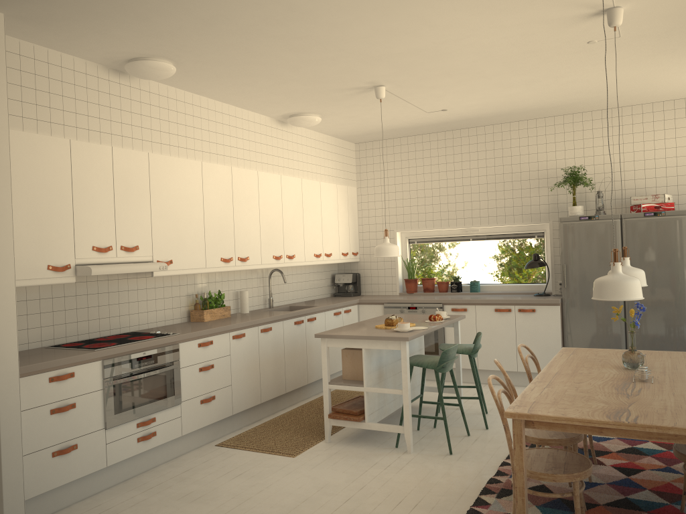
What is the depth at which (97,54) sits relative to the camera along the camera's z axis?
4001 millimetres

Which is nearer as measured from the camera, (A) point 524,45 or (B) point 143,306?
(A) point 524,45

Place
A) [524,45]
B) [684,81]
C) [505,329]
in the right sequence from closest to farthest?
[524,45] → [684,81] → [505,329]

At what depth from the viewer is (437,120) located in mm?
6491

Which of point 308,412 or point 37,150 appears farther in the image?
point 308,412

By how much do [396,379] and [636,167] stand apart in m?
3.44

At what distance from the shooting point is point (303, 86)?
497 cm

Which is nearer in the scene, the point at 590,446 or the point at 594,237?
the point at 590,446

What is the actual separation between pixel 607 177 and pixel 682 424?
4449mm

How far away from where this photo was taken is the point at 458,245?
23.8 ft

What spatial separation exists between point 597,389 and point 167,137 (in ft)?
11.8

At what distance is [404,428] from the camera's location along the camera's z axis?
4363 millimetres

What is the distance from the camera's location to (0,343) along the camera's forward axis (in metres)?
3.21

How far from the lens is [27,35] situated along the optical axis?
11.9 feet

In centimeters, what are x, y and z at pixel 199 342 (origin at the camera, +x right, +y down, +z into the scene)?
(-112, 70, 466)

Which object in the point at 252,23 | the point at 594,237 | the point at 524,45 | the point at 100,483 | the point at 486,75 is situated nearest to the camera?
the point at 252,23

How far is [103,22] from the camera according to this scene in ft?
11.4

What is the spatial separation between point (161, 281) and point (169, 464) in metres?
1.52

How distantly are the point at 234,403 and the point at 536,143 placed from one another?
427 cm

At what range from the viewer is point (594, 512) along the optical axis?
3260mm

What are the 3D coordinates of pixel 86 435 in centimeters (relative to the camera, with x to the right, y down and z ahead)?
(-161, 115, 372)

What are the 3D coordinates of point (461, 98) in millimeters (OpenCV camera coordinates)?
(1116, -1452, 5574)

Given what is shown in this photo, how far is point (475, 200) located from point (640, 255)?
6.30 feet
